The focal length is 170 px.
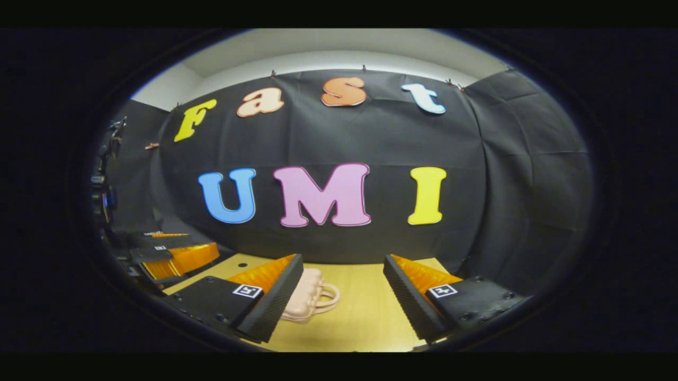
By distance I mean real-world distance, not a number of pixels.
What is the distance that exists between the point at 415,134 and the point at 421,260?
0.644 m

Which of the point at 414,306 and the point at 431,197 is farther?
the point at 431,197

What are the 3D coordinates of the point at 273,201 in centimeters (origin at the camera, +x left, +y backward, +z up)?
(28.0, -66.5, -3.4)

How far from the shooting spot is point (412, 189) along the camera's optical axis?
2.083 ft

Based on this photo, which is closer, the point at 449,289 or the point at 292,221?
the point at 449,289

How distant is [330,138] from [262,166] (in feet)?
1.030

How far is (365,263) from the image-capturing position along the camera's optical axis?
70.7cm

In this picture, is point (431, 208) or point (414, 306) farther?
point (431, 208)

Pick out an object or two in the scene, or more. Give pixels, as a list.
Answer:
- suitcase (307, 299)

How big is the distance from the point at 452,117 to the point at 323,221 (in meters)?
0.820

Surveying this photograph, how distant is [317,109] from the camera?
626 millimetres

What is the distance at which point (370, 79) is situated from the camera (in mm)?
601

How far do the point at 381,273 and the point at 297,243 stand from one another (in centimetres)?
41.6

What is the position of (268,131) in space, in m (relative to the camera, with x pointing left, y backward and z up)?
(0.313, -0.643, 0.314)

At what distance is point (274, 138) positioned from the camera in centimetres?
64.4

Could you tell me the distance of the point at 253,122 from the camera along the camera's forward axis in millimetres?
636

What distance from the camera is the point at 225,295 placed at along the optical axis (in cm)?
6.0

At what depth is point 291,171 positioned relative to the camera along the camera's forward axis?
64.7 cm
